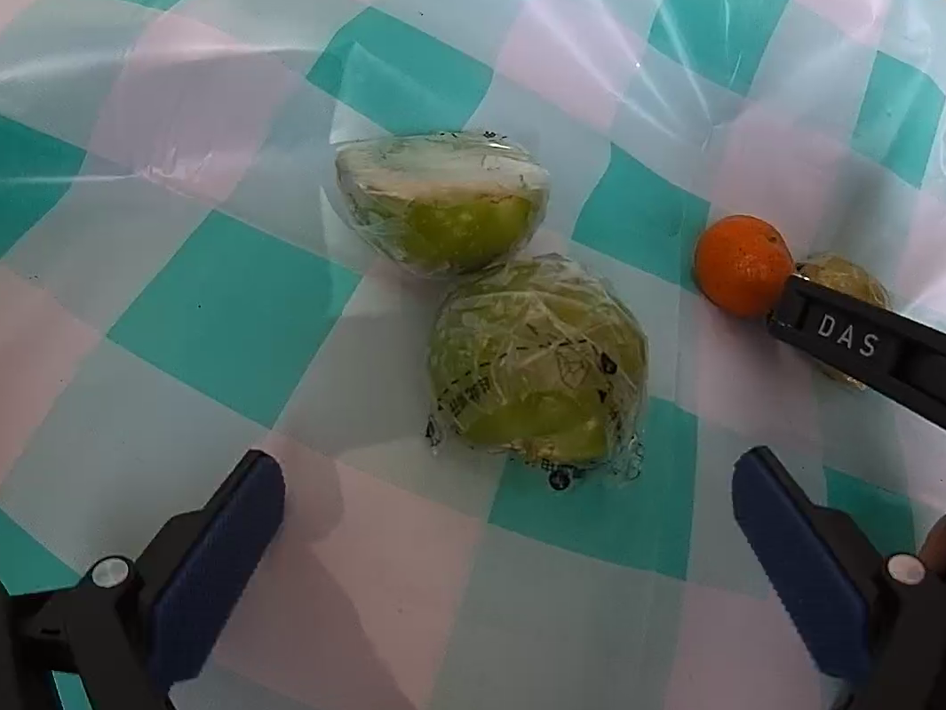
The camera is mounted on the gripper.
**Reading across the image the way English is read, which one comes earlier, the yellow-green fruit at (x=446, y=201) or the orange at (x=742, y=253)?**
The yellow-green fruit

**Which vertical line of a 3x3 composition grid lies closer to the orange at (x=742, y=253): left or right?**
Right

